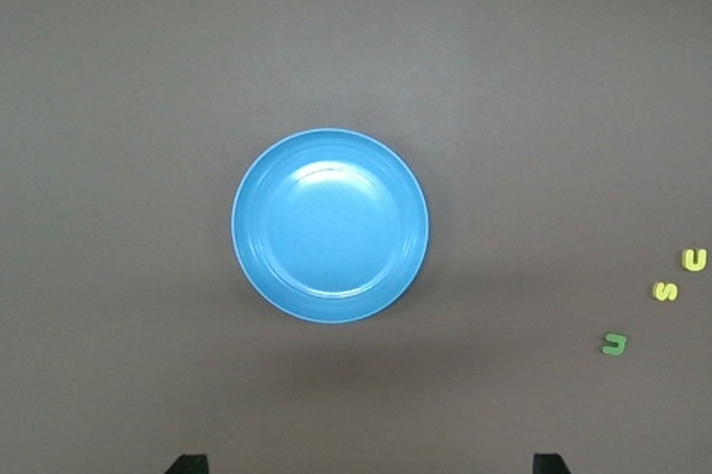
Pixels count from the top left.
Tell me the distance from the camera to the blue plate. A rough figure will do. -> about 57cm
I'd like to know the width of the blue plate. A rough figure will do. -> about 20cm
